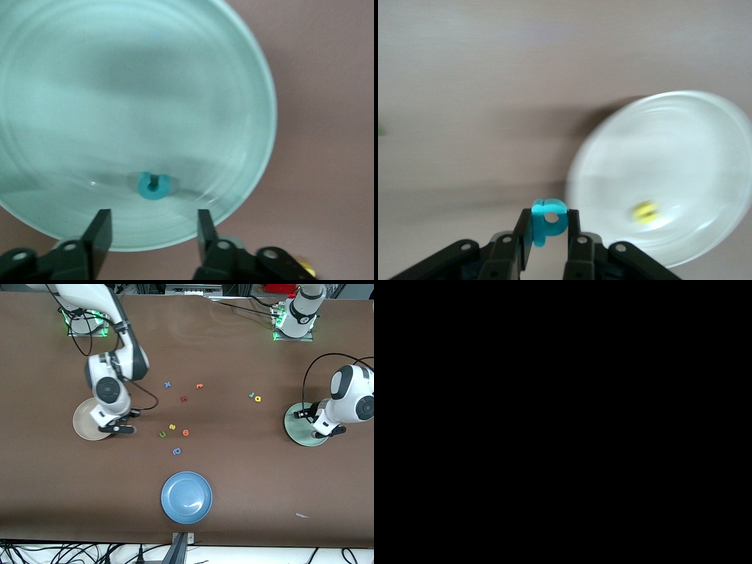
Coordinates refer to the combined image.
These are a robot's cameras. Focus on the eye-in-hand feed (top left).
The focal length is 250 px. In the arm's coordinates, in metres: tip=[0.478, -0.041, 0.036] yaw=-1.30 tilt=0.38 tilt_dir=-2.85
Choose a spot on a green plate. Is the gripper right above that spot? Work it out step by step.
Green plate: at (36, 89)
Going straight down, the gripper lands at: (155, 188)
Gap right in the picture ~ -0.075 m
Gap up in the picture ~ 0.078 m
Picture right, in the arm's axes = (cos(yaw), sin(yaw)) = (cos(-1.30), sin(-1.30)) = (0.267, -0.964)
Picture up, in the arm's axes = (-sin(yaw), cos(yaw)) = (0.964, 0.267)
Move = gap right * picture right + gap up * picture up = -0.075 * (0.267, -0.964) + 0.078 * (0.964, 0.267) = (0.055, 0.093) m
Goal = tip + move = (0.478, -0.041) + (0.055, 0.093) = (0.533, 0.052) m
Length of the move = sqrt(0.055**2 + 0.093**2) = 0.108 m
Lined up (within 0.02 m)? 0.108 >= 0.02, so no
